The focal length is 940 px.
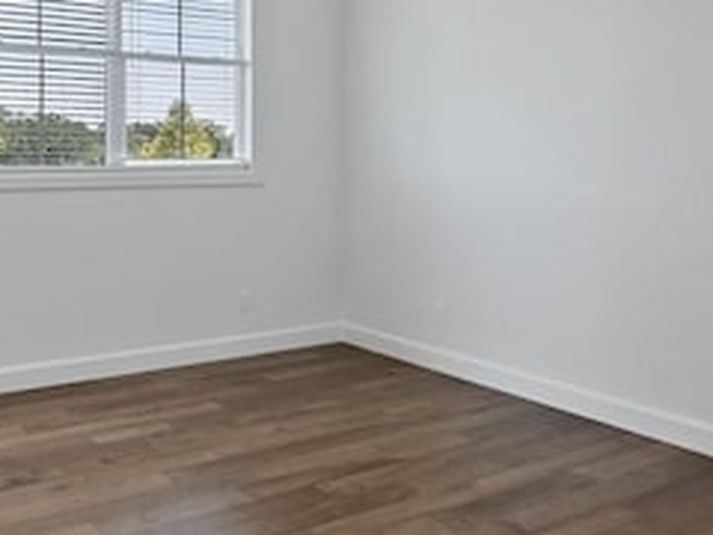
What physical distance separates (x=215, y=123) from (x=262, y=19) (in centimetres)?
72

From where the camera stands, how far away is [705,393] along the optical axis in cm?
414

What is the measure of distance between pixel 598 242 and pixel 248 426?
6.11 ft

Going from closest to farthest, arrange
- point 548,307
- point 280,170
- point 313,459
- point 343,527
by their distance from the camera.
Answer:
point 343,527 < point 313,459 < point 548,307 < point 280,170

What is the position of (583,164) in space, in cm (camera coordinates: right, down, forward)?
(110, -51, 456)

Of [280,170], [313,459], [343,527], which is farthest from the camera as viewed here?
[280,170]

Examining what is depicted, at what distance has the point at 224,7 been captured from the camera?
18.8 ft

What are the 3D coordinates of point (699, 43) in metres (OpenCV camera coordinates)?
(1.48, -0.97, 3.96)

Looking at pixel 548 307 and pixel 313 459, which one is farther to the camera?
pixel 548 307

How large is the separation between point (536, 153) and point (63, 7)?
270 centimetres

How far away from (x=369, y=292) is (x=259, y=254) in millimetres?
749

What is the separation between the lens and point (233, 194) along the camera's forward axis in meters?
5.81

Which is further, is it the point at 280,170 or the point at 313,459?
the point at 280,170

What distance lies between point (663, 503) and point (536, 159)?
187 centimetres

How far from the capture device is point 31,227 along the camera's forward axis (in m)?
5.08

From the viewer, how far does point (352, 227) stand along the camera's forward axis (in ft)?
20.4

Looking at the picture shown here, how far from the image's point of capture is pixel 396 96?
5.74 meters

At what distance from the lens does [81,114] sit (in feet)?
17.2

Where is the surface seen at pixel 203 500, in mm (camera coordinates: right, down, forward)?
(-564, 837, 3638)

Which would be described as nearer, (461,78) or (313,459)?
(313,459)

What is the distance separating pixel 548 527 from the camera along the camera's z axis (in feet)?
11.1

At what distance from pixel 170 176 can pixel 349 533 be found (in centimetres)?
282

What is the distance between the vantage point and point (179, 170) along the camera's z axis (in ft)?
18.3
